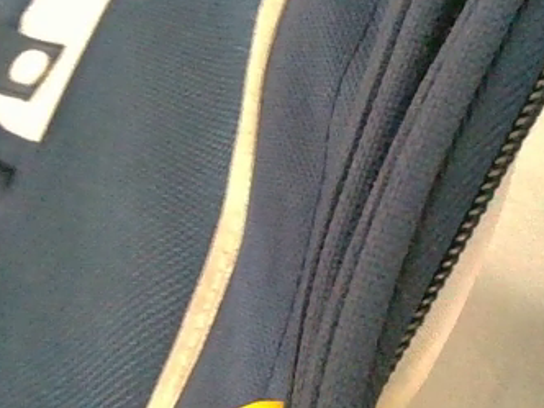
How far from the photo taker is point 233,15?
209mm

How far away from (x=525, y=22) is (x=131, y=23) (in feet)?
0.597

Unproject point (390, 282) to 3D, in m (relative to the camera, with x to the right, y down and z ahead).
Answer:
(0.013, 0.008, 0.067)

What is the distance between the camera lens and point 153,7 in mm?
226

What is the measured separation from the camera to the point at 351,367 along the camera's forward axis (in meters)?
0.067

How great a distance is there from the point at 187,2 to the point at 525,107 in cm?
17.2

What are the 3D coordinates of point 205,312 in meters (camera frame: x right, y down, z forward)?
(-0.018, 0.030, 0.178)

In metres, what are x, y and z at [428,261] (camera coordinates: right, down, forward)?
(0.017, 0.006, 0.070)

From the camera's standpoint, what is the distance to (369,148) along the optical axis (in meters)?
0.073

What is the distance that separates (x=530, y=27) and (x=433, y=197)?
0.020 m

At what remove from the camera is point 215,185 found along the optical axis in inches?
7.50

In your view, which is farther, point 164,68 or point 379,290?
point 164,68

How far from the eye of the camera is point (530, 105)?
68 millimetres

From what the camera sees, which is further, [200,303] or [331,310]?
[200,303]

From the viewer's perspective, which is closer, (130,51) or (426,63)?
(426,63)

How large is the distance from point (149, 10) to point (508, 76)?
0.180 meters

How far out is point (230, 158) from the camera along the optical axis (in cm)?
19.2

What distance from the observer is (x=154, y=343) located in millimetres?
180

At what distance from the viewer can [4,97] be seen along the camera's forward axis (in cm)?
24.0
